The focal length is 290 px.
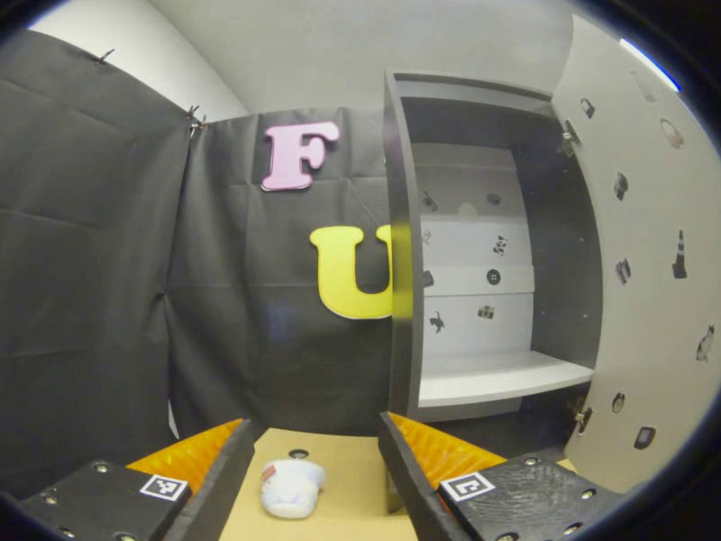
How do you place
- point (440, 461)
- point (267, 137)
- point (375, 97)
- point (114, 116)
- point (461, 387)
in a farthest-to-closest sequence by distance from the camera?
point (375, 97) → point (267, 137) → point (114, 116) → point (461, 387) → point (440, 461)

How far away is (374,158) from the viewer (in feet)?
3.203

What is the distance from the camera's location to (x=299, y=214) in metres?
0.916

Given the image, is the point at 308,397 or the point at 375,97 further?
the point at 375,97

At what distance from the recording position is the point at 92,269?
52.0 centimetres

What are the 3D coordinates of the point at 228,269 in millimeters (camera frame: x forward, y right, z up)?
(860, -424, 6)

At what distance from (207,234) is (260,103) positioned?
7.277 ft

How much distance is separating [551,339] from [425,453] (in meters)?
0.641

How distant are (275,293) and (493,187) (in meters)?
0.738

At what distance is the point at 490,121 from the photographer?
0.541m

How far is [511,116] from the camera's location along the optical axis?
49.7cm

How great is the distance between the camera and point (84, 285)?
1.602 feet

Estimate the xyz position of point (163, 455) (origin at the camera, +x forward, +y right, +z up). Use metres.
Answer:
(0.074, -0.077, -0.089)

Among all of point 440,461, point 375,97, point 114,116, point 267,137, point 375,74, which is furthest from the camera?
point 375,97

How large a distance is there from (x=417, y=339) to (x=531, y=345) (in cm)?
48.6

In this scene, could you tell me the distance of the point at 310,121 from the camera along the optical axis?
1.011 metres

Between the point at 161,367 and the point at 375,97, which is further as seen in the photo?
the point at 375,97

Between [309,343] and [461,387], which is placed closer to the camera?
[461,387]

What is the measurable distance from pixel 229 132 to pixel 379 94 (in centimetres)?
177.5

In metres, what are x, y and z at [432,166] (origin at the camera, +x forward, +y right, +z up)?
(0.741, 0.208, 0.326)

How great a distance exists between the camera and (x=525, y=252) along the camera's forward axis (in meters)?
0.692

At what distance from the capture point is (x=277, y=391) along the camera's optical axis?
31.56 inches

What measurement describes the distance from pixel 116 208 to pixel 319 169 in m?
0.699
